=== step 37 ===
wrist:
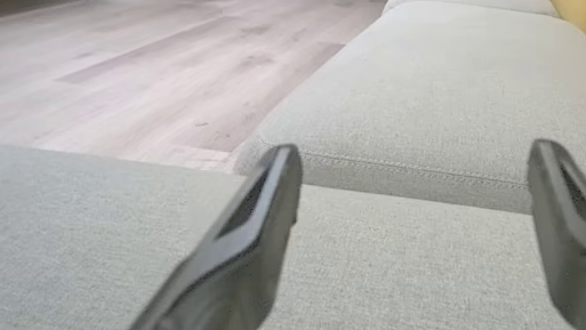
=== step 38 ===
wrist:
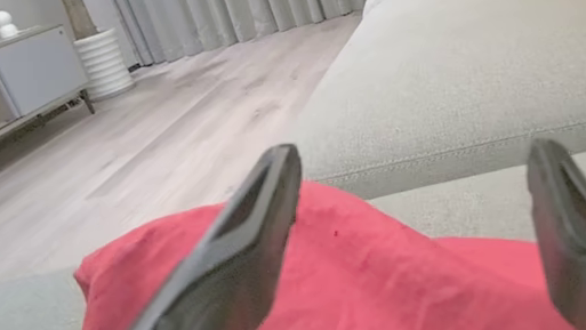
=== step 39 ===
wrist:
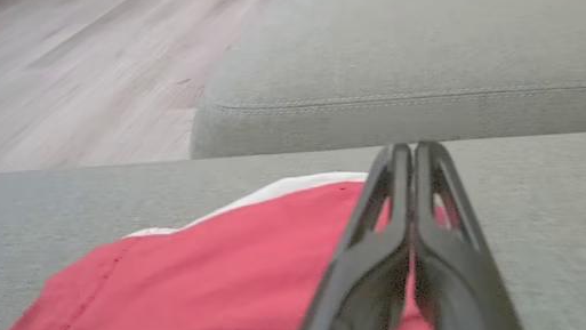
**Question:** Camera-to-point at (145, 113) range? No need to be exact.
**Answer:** 4 ft

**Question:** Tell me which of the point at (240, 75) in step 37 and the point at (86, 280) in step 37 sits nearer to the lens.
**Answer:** The point at (86, 280) in step 37

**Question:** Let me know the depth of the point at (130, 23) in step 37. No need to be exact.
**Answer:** 9 ft

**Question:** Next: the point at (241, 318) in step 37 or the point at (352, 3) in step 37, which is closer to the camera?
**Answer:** The point at (241, 318) in step 37

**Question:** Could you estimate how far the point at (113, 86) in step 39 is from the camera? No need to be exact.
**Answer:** 5 ft

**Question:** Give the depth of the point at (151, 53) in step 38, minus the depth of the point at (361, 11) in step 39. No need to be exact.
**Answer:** 12 ft

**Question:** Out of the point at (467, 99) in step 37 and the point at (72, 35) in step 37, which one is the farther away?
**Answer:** The point at (72, 35) in step 37

